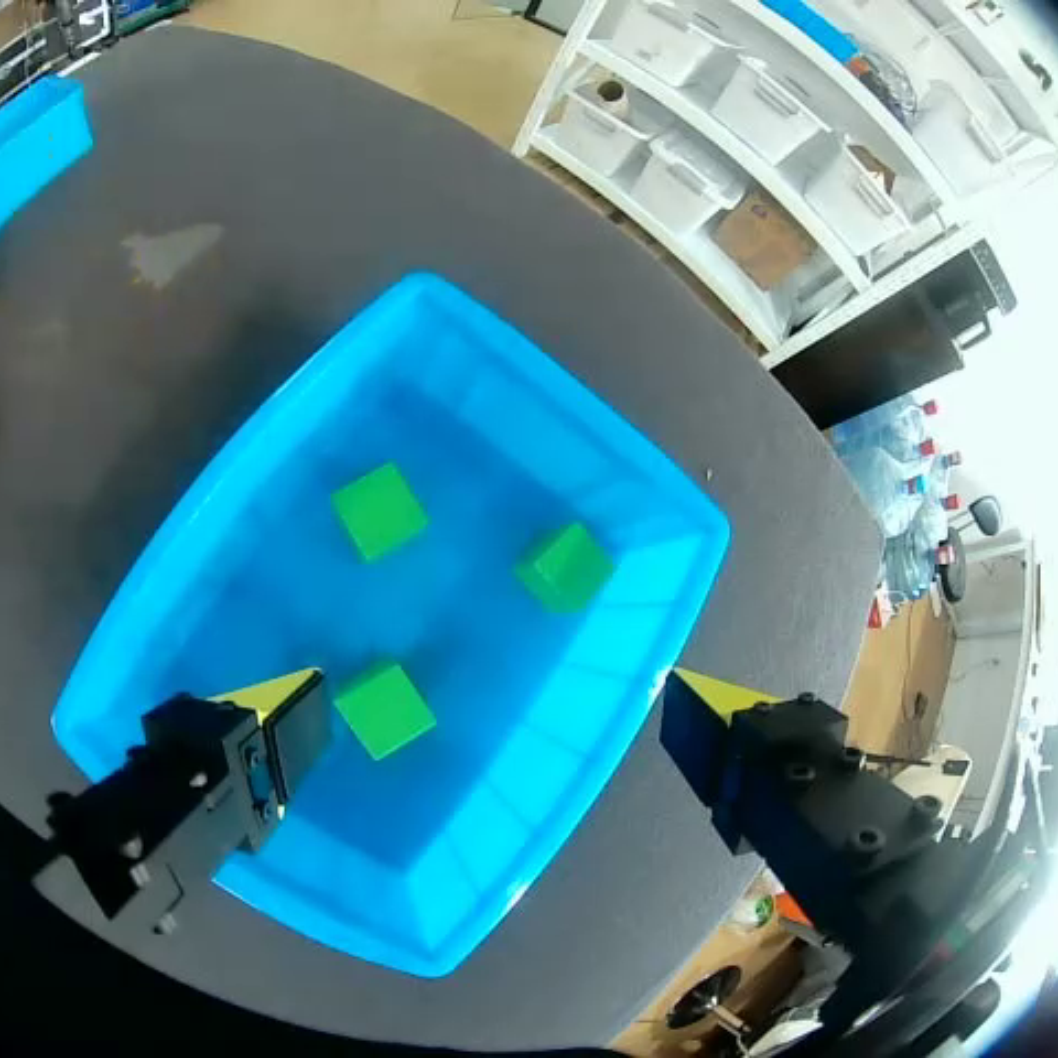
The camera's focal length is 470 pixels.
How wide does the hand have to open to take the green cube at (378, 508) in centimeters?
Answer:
2.9
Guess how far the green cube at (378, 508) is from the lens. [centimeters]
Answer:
17.3
